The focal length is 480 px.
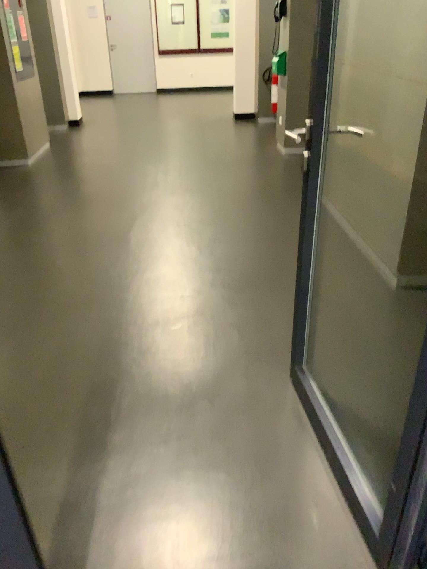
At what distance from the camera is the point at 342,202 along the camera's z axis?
328 centimetres

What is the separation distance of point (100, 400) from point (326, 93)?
4.79 ft

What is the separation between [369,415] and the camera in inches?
73.6

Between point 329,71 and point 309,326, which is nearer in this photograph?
point 329,71

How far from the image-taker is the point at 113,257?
3.22 meters

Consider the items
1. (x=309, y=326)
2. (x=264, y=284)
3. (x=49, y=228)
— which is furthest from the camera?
(x=49, y=228)

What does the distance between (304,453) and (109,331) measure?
1.20 meters

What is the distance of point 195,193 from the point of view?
4379 millimetres

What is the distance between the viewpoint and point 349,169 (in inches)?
127

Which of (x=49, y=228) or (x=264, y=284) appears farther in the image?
(x=49, y=228)

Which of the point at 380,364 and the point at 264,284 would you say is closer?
the point at 380,364

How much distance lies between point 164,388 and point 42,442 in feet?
1.71

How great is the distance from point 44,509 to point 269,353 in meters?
1.13

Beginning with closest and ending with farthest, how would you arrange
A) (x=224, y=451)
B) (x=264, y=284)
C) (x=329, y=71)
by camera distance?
(x=329, y=71)
(x=224, y=451)
(x=264, y=284)

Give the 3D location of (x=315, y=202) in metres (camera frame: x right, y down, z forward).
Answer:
(0.36, -0.27, 1.67)

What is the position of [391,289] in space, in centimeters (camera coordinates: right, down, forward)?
(64, 4, 170)

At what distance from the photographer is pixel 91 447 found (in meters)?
1.77

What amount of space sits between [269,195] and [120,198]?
1.35 m

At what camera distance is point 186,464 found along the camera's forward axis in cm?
168

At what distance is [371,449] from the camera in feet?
5.54

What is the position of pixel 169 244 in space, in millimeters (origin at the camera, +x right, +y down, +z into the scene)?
(-310, -241, 3389)

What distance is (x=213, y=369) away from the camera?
2.15 meters

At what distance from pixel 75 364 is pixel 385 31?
2.47 metres
